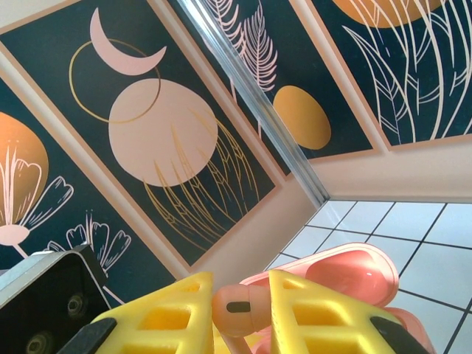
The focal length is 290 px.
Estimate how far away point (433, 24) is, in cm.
39.5
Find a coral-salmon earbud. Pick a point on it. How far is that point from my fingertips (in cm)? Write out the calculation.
Where the fingertips would meet: at (242, 287), depth ≈ 9.3 cm
Coral-salmon earbud: at (241, 306), depth ≈ 8.1 cm
Forward = object depth - fingertip depth = 8.1 - 9.3 = -1.2 cm
Right of the fingertips ≈ 0.0 cm
Down from the fingertips ≈ 0.1 cm
Straight-line distance = √(forward² + right² + down²) = √((-1.2)² + 0.0² + 0.1²) = 1.2 cm
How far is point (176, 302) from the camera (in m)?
0.071
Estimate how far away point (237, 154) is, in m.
0.760
